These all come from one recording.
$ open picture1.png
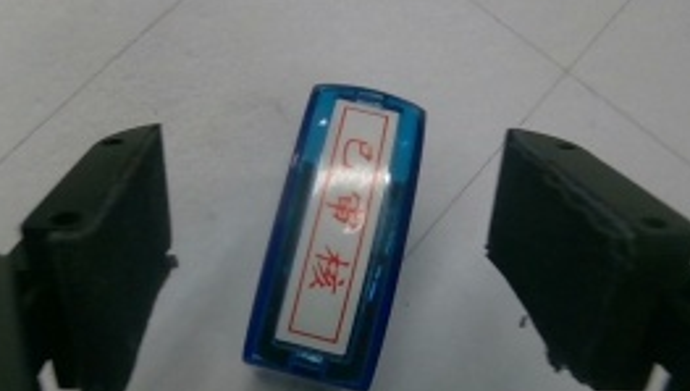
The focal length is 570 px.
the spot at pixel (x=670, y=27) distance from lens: 6.5 inches
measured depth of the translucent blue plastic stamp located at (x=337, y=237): 3.2 inches
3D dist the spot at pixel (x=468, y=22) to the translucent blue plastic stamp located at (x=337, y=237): 4.1 inches
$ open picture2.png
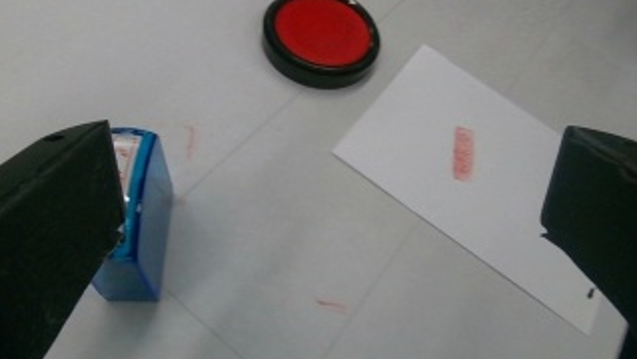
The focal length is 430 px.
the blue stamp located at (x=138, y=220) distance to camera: 5.3 inches
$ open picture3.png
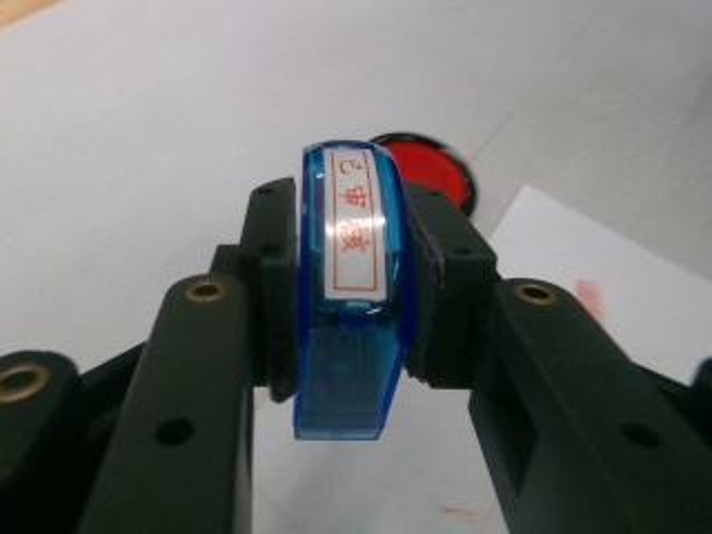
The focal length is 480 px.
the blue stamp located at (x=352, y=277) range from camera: 3.8 inches
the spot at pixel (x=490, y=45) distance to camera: 13.9 inches
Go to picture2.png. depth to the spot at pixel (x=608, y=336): 8.2 inches
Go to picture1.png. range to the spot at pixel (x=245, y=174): 5.6 inches
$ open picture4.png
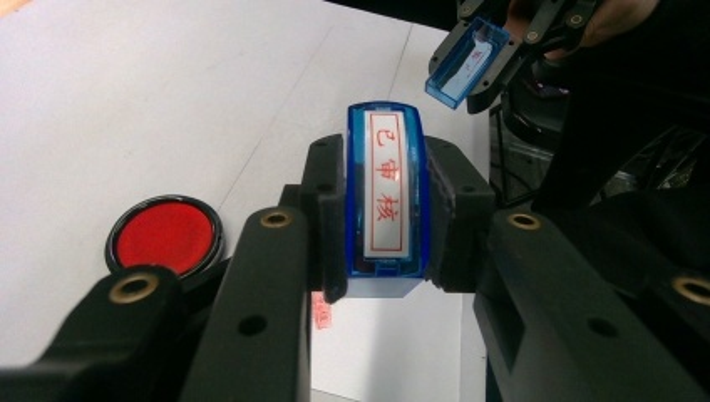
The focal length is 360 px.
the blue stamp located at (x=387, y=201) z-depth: 3.9 inches
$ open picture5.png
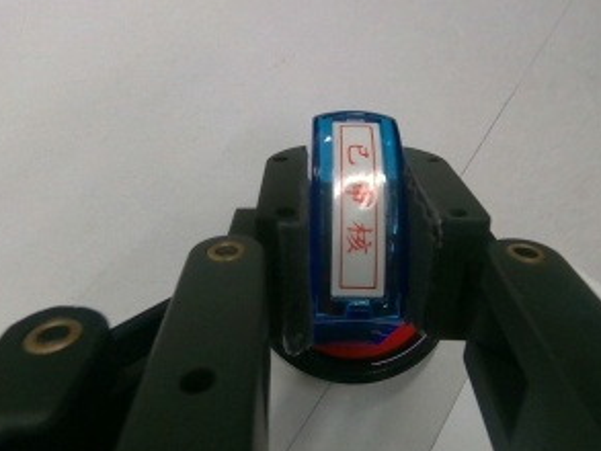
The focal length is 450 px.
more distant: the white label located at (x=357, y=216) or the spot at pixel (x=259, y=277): the white label located at (x=357, y=216)
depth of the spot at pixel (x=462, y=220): 3.2 inches
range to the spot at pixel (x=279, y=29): 7.6 inches
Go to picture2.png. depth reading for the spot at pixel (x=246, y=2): 10.4 inches
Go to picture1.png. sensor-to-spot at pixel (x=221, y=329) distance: 5.1 inches
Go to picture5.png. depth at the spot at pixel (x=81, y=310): 2.7 inches
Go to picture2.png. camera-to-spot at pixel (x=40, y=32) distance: 8.8 inches
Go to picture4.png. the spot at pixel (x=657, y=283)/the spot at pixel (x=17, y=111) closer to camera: the spot at pixel (x=657, y=283)
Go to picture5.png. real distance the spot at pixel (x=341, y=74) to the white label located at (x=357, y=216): 4.1 inches
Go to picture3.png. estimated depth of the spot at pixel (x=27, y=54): 11.3 inches
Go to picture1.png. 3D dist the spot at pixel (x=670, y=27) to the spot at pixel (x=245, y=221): 5.0 inches
